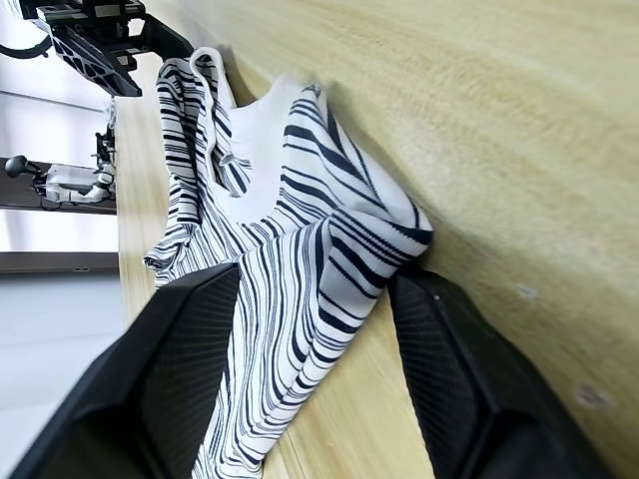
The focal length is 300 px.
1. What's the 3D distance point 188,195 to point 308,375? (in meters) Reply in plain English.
My estimate is 0.20 m.
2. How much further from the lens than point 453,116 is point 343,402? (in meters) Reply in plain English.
by 0.04 m
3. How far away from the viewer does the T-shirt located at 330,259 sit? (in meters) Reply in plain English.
Roughly 0.10 m from the viewpoint.
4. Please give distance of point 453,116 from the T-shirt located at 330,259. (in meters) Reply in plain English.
Around 0.05 m.
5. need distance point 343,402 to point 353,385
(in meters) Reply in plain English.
approx 0.01 m
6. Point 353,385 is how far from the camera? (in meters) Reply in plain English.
0.11 m or so.
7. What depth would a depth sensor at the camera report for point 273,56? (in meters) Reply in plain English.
I'd say 0.16 m.
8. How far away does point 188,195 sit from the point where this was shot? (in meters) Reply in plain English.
It's about 0.25 m away.
